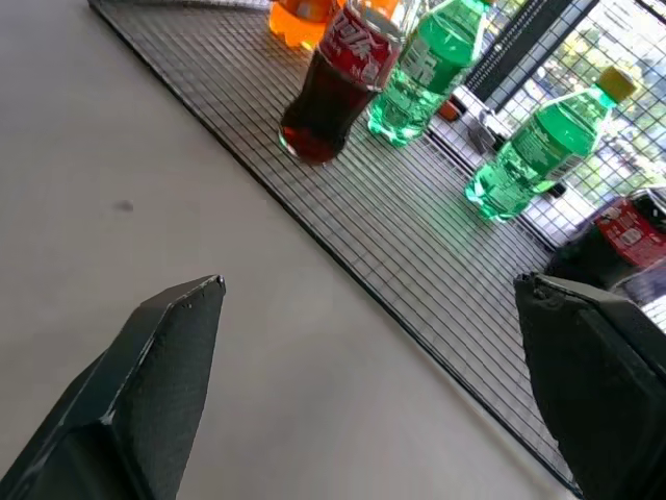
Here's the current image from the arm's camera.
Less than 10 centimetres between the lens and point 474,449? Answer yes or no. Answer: no
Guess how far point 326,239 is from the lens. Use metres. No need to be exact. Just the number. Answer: 0.27
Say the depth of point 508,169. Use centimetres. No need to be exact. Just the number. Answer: 39
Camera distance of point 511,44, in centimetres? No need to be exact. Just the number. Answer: 78
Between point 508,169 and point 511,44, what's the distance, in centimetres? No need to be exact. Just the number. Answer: 54
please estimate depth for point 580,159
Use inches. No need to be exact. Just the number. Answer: 14
